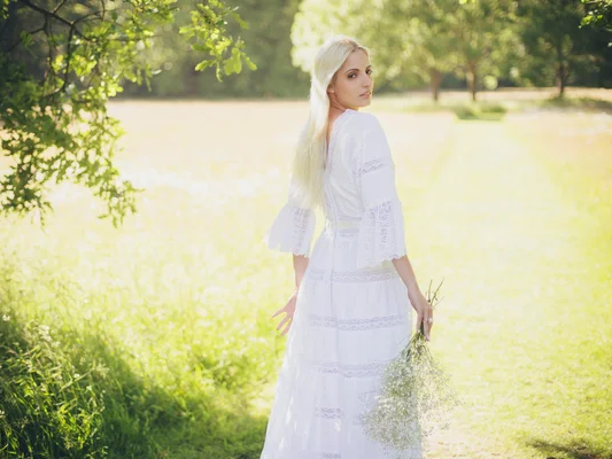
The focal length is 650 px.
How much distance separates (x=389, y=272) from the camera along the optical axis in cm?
343

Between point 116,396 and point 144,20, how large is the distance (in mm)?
2924

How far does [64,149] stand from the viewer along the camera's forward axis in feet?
18.2

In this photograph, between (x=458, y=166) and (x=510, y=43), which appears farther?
(x=510, y=43)

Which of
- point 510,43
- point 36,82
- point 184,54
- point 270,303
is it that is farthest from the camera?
point 184,54

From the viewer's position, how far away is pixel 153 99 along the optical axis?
237ft

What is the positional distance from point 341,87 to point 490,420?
3023 millimetres

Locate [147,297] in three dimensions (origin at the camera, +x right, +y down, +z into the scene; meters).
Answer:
(-1.61, 0.69, 6.64)

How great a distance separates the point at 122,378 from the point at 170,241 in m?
4.59

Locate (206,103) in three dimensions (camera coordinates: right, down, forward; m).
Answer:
(-9.73, -12.24, 63.63)

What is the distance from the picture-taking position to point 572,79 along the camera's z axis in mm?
19487

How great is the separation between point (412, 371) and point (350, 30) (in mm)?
53008

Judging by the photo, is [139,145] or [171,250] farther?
[139,145]

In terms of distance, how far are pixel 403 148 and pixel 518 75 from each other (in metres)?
22.2

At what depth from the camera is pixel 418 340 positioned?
331 cm

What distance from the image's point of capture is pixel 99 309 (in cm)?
625

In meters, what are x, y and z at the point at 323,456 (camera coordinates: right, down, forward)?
(0.09, 1.18, 3.40)

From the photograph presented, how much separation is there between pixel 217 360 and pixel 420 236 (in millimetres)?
5931

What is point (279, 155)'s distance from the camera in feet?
78.7

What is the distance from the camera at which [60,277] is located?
6.30 meters

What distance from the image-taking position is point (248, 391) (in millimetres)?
5708

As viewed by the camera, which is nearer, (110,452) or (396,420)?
(396,420)

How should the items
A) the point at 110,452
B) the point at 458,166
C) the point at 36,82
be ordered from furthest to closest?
the point at 458,166 → the point at 36,82 → the point at 110,452
